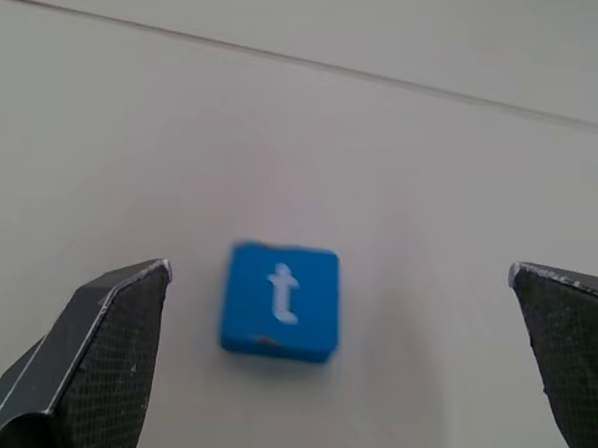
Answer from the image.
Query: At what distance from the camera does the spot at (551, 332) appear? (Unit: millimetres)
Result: 88
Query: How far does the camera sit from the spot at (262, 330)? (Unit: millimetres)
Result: 118
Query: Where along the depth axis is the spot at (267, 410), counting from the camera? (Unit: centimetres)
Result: 11.2
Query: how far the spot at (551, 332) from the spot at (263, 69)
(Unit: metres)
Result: 0.152
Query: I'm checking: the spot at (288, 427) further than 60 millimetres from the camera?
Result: Yes
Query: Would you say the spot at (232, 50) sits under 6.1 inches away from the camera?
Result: No
